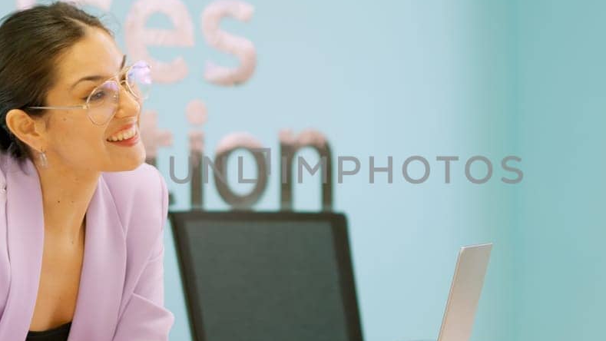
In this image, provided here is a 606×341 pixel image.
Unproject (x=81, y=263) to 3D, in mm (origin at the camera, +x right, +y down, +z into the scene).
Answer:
(-382, 160, 1989)

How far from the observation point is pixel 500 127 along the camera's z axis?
13.7ft

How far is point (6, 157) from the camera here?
6.48 ft

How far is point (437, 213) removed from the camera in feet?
13.0

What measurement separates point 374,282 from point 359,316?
2.94 ft

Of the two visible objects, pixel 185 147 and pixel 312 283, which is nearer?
pixel 312 283

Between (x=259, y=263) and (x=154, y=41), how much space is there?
2.84 ft

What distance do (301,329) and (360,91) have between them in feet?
3.98

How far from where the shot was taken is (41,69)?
6.42 feet

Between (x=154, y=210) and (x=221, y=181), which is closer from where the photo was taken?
(x=154, y=210)

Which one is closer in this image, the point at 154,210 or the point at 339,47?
the point at 154,210

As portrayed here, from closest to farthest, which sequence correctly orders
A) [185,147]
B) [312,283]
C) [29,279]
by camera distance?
1. [29,279]
2. [312,283]
3. [185,147]

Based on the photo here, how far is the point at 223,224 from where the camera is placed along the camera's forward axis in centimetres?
274

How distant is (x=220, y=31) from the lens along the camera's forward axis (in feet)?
11.3

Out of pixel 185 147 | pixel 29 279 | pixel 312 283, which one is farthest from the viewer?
pixel 185 147

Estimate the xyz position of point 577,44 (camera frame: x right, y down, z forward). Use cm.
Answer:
(98, -45, 402)

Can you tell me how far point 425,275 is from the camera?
12.8 ft

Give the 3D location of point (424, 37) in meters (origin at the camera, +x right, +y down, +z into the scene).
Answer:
(0.43, -0.47, 3.98)

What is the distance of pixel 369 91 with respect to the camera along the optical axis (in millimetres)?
3818

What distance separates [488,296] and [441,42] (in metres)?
0.94

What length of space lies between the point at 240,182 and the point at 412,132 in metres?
0.74

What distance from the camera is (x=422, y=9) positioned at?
3980 millimetres

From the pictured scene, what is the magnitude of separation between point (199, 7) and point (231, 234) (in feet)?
3.06
